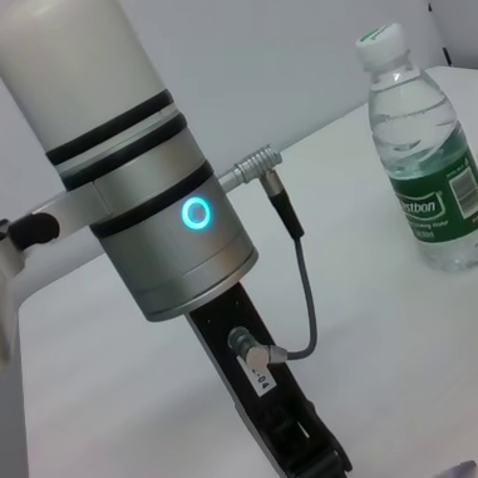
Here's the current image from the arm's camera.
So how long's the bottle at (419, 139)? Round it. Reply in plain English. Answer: In the real world, the longest dimension of the bottle at (419, 139) is about 18cm.
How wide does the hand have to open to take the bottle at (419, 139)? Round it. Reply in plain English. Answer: The span of the bottle at (419, 139) from edge to edge is 6cm.
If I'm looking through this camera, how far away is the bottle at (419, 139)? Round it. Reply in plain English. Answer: The distance from the camera to the bottle at (419, 139) is 51cm.
